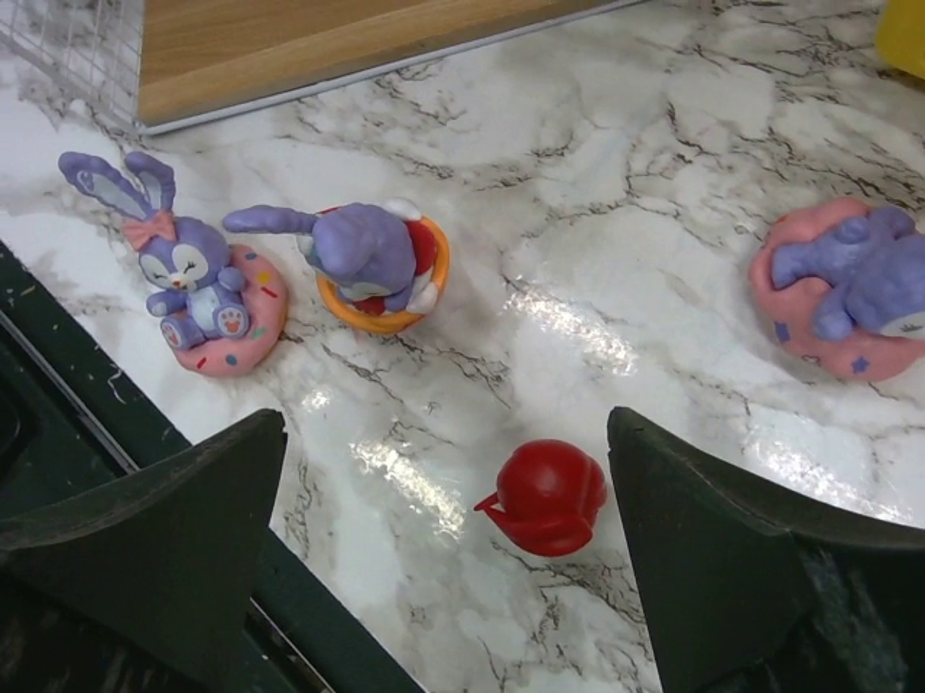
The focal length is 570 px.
> to reach the yellow basket located at (901, 46) do the jaws go right? (Y/N)
Y
> How far is the fingertip position from the purple bunny toy located at (869, 256), in cm? Number only.
13.3
> Along the gripper's forward direction, how far do the fingertips have left to the yellow basket located at (901, 46), in cm? Number only.
12.4
